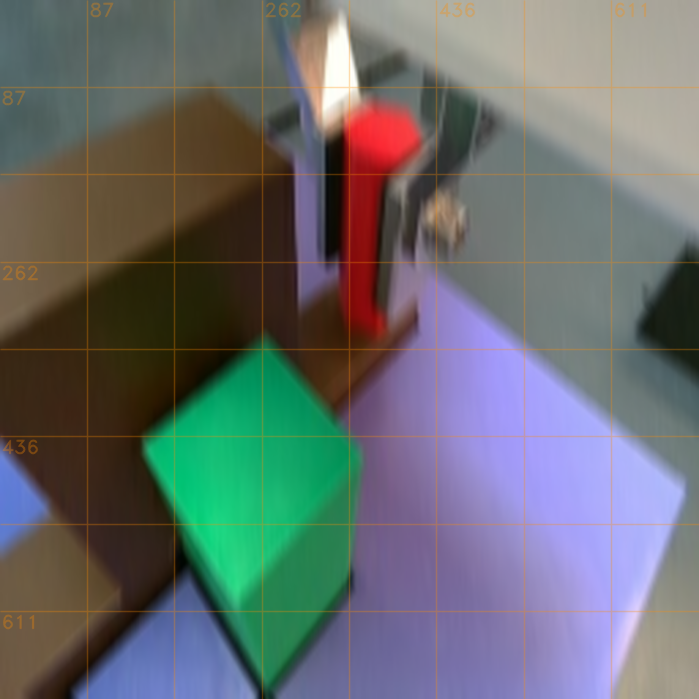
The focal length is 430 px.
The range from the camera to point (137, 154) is 81 mm.
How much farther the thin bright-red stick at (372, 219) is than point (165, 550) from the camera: 21 mm.
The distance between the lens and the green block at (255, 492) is 76 mm.
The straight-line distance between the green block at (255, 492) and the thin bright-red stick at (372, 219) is 79 mm.
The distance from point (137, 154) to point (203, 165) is 13 mm.
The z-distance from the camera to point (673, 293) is 230 mm.
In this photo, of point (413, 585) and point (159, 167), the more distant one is point (413, 585).
